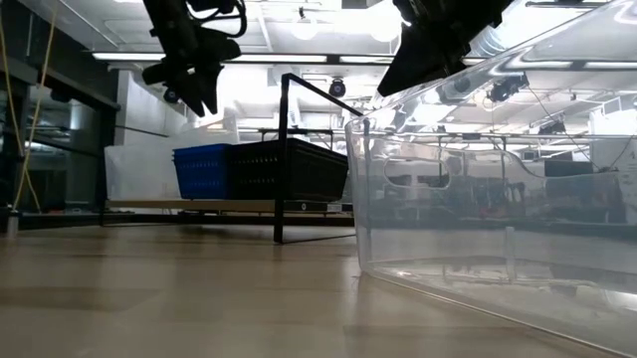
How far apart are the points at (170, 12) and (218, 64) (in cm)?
9.3
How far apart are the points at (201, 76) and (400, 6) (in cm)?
30.5
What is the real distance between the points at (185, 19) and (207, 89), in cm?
10.4
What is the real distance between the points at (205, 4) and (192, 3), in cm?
2.0
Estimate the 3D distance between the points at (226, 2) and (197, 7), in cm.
4.6
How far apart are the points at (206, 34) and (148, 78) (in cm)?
12.3
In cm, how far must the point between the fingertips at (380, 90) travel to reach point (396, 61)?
3.9
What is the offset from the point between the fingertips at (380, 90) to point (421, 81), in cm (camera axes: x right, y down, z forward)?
4.6, -0.8, -1.3
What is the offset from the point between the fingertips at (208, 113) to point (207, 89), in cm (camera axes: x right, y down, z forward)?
1.0, -3.3, -3.5
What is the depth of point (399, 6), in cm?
40.8
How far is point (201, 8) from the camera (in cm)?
51.2
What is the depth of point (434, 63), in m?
0.360
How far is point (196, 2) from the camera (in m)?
0.511
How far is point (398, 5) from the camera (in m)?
0.406
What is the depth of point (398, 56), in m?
0.378
